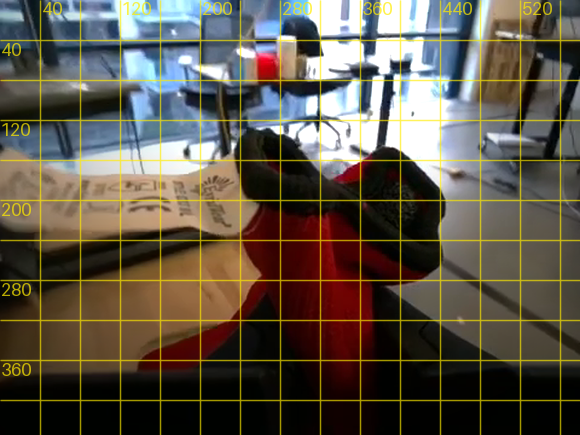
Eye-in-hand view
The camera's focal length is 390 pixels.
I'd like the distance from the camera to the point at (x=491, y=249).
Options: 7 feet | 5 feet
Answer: 7 feet
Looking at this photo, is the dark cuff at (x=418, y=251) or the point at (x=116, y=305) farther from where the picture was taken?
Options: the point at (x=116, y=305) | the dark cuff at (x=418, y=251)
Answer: the point at (x=116, y=305)
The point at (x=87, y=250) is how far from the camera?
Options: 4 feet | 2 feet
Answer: 2 feet
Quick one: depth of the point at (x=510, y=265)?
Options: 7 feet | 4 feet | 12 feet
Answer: 7 feet
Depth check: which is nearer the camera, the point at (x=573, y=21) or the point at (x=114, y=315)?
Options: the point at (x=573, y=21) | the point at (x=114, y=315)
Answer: the point at (x=114, y=315)
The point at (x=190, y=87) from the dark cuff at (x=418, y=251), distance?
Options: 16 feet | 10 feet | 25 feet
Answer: 10 feet
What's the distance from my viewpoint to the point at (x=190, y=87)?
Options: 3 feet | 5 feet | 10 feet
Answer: 10 feet
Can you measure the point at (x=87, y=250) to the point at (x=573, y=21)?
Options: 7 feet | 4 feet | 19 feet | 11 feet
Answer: 11 feet
